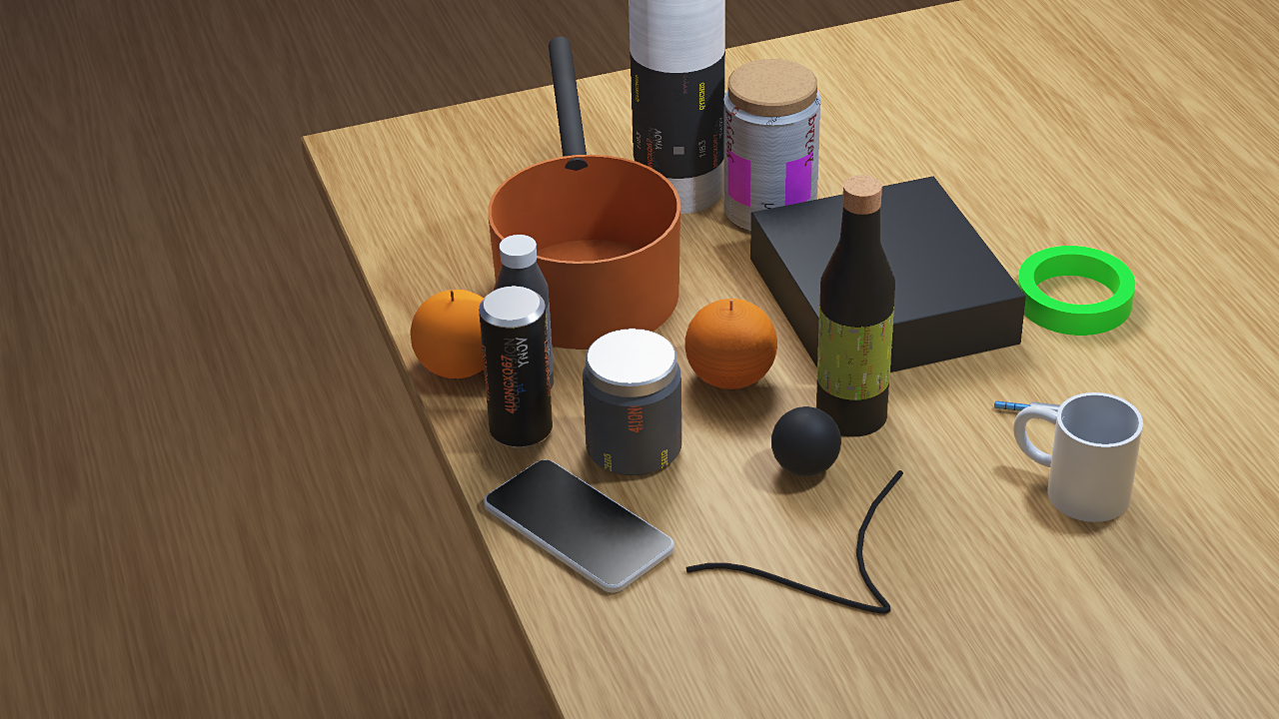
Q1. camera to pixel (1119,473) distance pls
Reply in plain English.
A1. The depth is 168 cm.

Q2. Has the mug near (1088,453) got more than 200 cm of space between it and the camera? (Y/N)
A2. N.

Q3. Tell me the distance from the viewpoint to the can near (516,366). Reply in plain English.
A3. Depth: 174 cm.

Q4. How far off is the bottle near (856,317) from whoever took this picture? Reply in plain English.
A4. Around 172 cm.

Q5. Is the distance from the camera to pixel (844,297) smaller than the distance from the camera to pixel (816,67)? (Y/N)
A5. Y.

